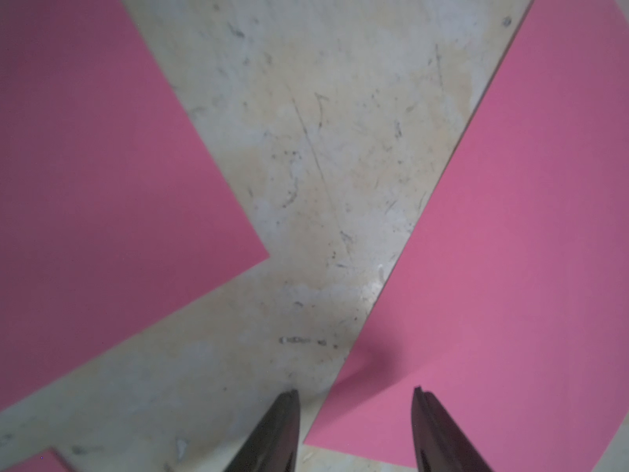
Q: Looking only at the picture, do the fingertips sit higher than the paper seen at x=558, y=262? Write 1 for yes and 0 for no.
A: 0.
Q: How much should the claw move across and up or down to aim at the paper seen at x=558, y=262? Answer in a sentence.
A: To face the paper seen at x=558, y=262 head-on, the hand should translate 93 millimetres right and 30 millimetres up.
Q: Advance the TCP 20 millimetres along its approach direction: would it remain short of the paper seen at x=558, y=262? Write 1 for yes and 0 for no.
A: 1
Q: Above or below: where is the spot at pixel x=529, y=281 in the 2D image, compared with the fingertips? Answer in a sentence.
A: In the 2D image, the spot at pixel x=529, y=281 is above the fingertips.
